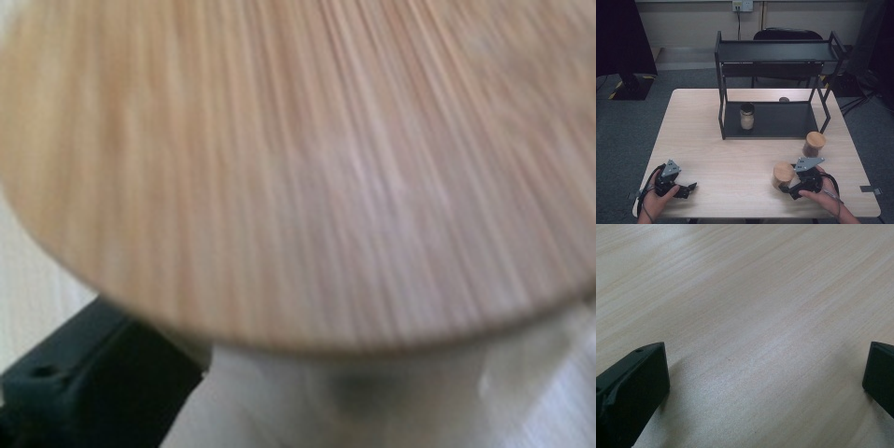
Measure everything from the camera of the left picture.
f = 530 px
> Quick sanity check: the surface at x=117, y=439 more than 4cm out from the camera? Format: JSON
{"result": true}
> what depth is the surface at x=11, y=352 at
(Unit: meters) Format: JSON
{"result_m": 0.134}
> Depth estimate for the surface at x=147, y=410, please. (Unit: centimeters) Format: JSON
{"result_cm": 7.9}
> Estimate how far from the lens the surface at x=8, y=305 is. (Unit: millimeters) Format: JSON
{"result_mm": 141}
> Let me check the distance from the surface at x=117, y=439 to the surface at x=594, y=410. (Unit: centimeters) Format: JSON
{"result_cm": 9.0}
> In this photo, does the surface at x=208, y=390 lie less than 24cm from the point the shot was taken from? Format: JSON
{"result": true}
